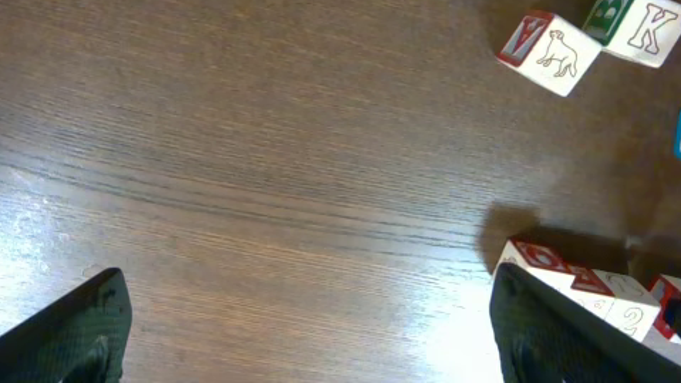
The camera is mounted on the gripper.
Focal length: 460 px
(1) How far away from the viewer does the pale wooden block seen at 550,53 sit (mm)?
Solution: 220 mm
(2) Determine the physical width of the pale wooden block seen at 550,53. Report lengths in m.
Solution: 0.039 m
